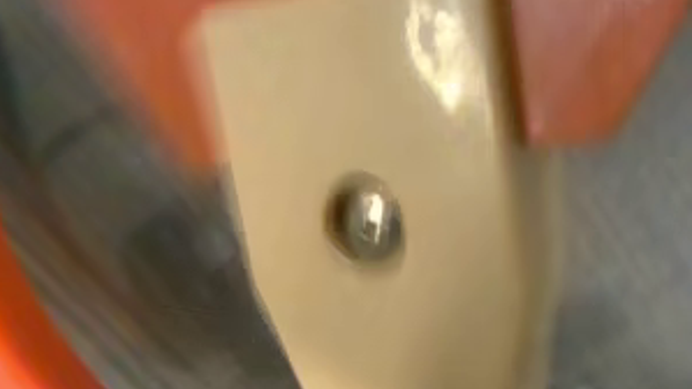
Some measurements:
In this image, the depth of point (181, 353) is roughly 135 millimeters.
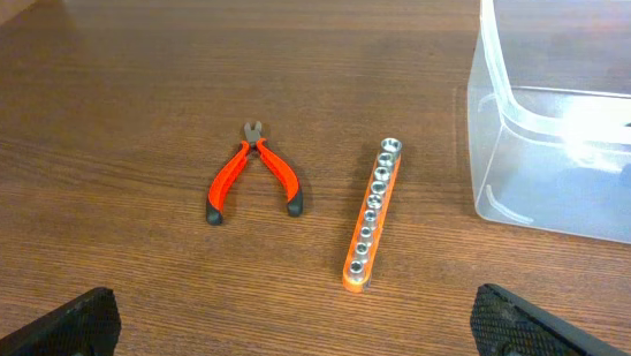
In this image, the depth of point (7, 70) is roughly 441 millimeters.
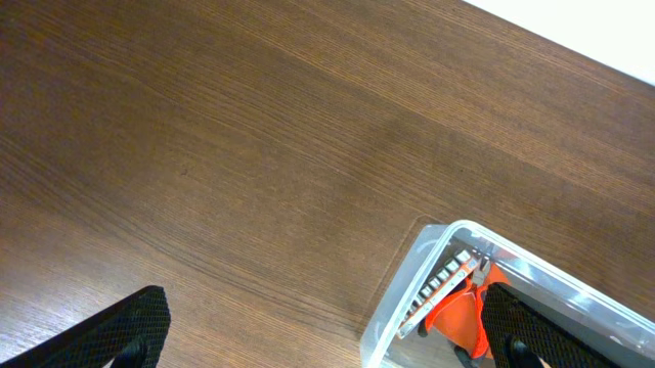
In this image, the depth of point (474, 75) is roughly 396 millimeters.
